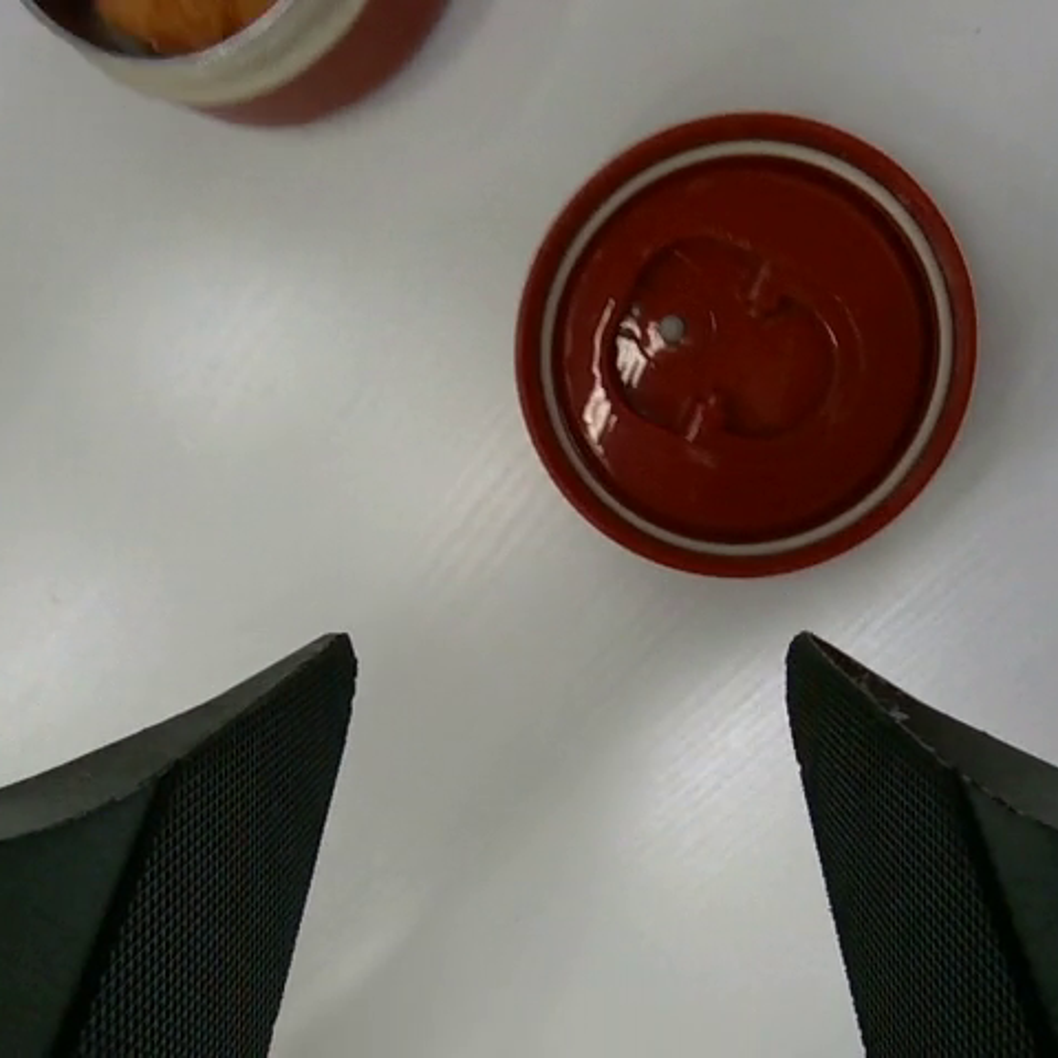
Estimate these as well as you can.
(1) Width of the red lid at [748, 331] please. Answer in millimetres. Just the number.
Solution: 117
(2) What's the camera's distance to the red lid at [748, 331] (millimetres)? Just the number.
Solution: 229
